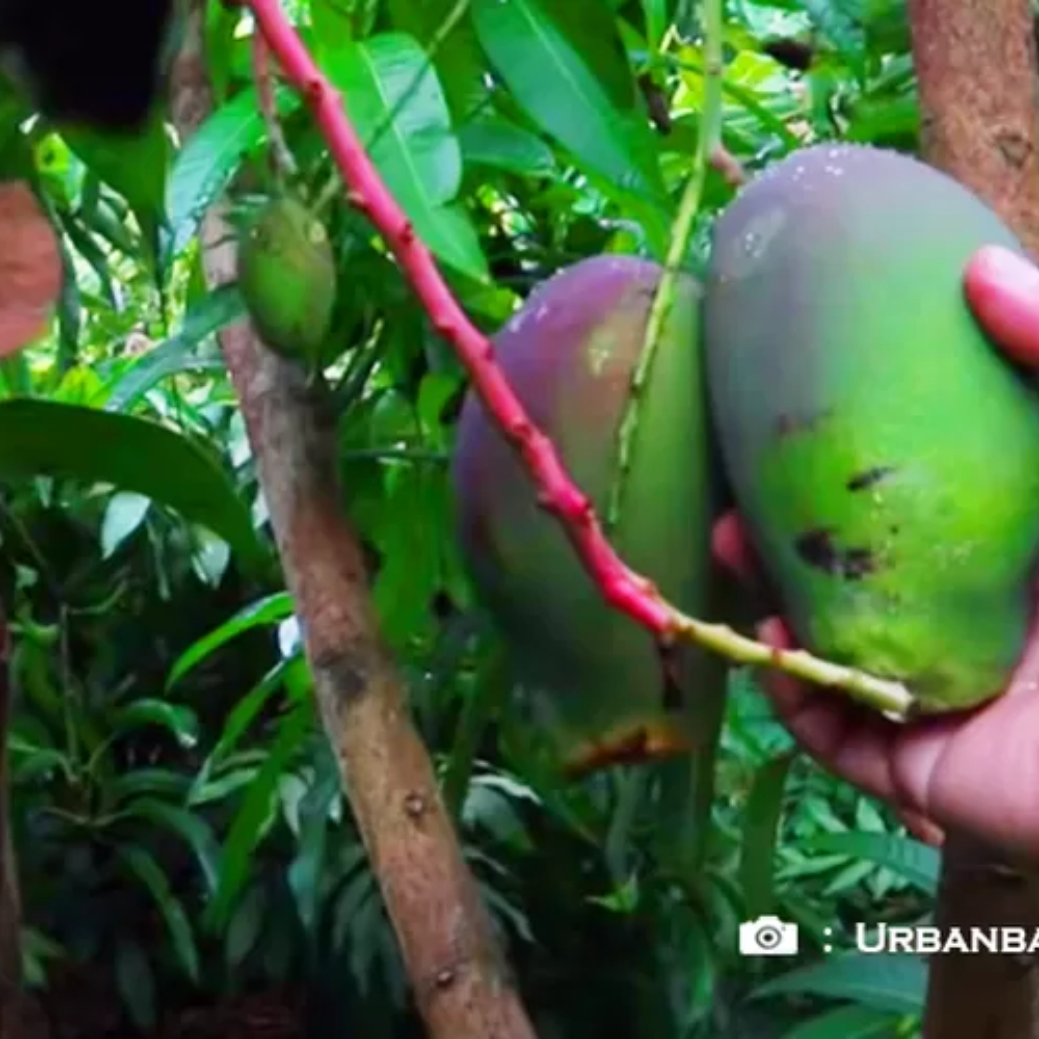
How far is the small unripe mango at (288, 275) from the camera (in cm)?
49.9
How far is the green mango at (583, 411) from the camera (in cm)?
52.1
